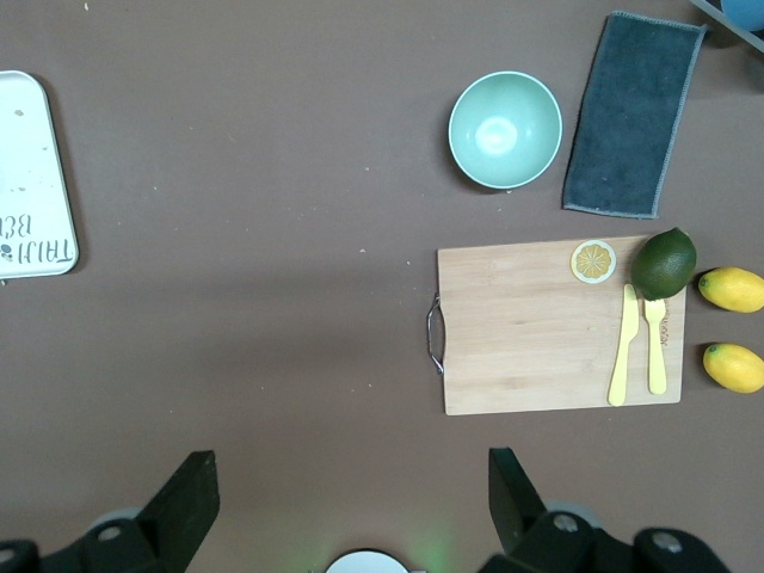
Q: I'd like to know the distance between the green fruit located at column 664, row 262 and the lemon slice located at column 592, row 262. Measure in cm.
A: Around 8.6 centimetres
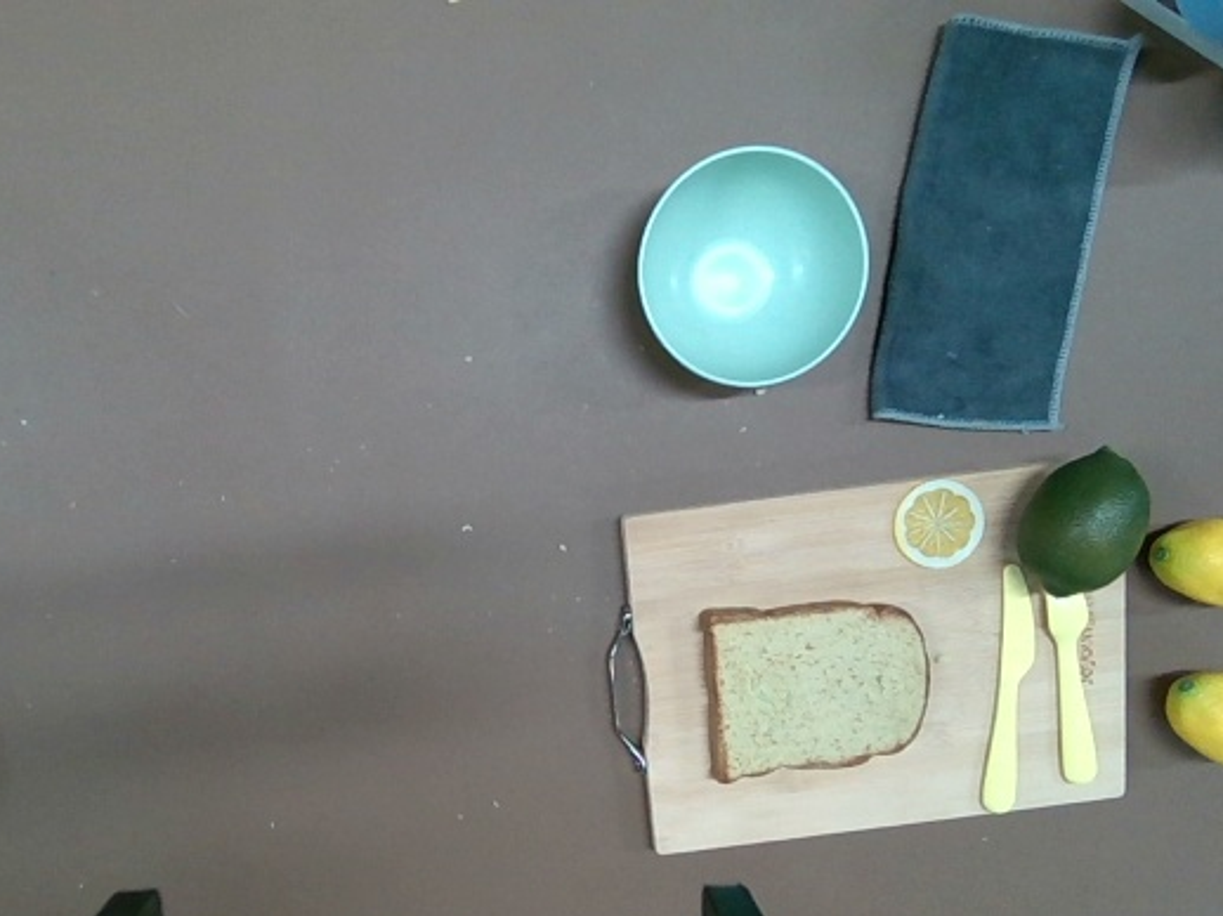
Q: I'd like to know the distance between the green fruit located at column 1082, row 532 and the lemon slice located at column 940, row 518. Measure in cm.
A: Around 8.1 centimetres
